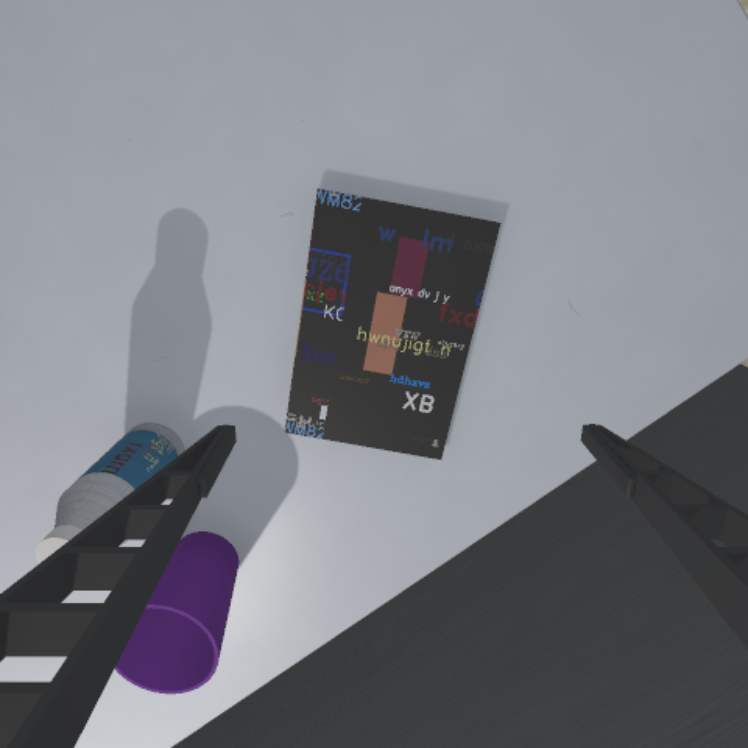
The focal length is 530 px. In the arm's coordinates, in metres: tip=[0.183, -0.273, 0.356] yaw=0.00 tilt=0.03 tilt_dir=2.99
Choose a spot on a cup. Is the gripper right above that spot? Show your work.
Cup: pixel (173, 638)
Where the gripper would land: (397, 281)
Error right in the picture ≈ -0.188 m
Error up in the picture ≈ -0.296 m
Picture right, in the arm's axes = (cos(yaw), sin(yaw)) = (cos(0.00), sin(0.00)) = (1.000, 0.000)
Picture up, in the arm's axes = (-sin(yaw), cos(yaw)) = (0.000, 1.000)
Move = error right * picture right + error up * picture up = -0.188 * (1.000, 0.000) + (-0.296) * (0.000, 1.000) = (-0.188, -0.296) m
Target = tip + move = (0.183, -0.273) + (-0.188, -0.296) = (-0.005, -0.569) m
Length of the move = sqrt((-0.188)^2 + (-0.296)^2) = 0.351 m
Lined up (within 0.02 m)? 0.351 >= 0.02, so no
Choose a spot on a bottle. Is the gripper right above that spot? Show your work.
Bottle: pixel (111, 482)
Where the gripper would land: (397, 281)
Error right in the picture ≈ -0.198 m
Error up in the picture ≈ -0.125 m
Picture right, in the arm's axes = (cos(yaw), sin(yaw)) = (cos(0.00), sin(0.00)) = (1.000, 0.000)
Picture up, in the arm's axes = (-sin(yaw), cos(yaw)) = (0.000, 1.000)
Move = error right * picture right + error up * picture up = -0.198 * (1.000, 0.000) + (-0.125) * (0.000, 1.000) = (-0.198, -0.125) m
Target = tip + move = (0.183, -0.273) + (-0.198, -0.125) = (-0.015, -0.398) m
Length of the move = sqrt((-0.198)^2 + (-0.125)^2) = 0.234 m
Lined up (within 0.02 m)? 0.234 >= 0.02, so no
